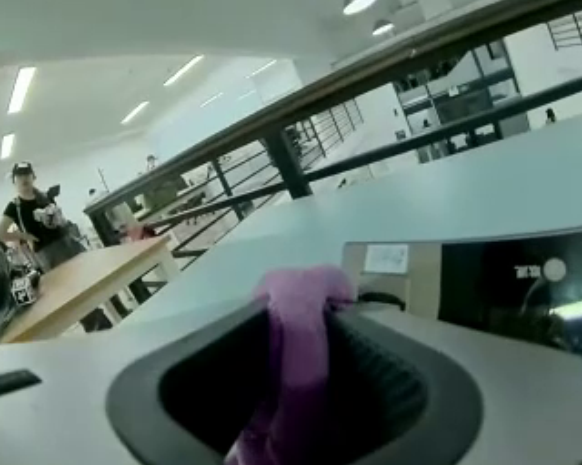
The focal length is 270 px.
Prompt: the spot at pixel column 417, row 229 further from lens than the spot at pixel column 235, row 135
Response: no

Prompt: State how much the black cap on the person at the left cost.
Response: The photo can't show what the cap cost.

Prompt: Give the 3D distance separating the spot at pixel column 159, row 209 and the cloth located at column 297, row 387.
Response: 2403 millimetres

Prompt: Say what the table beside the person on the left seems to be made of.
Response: Light-coloured wood

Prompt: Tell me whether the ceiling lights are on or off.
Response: On

Prompt: Which of the cloth located at column 297, row 387 or the spot at pixel column 522, row 220 is the shorter distance from the camera?
Response: the cloth located at column 297, row 387

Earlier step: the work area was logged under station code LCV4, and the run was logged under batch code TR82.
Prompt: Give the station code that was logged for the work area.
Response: LCV4

